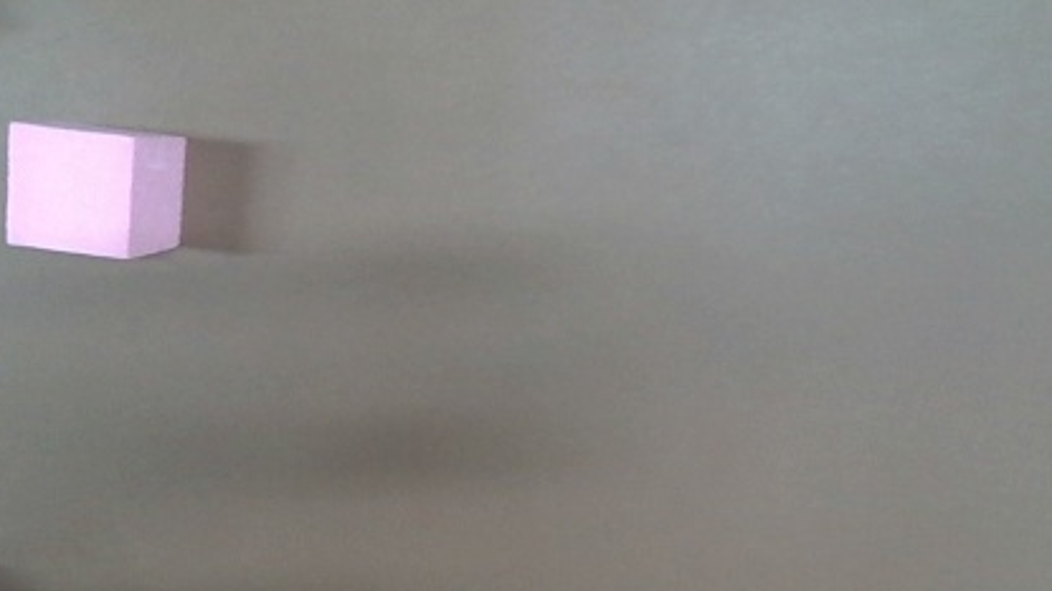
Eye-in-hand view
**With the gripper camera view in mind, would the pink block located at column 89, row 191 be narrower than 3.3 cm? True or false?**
false

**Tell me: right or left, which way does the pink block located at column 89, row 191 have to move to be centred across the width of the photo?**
right

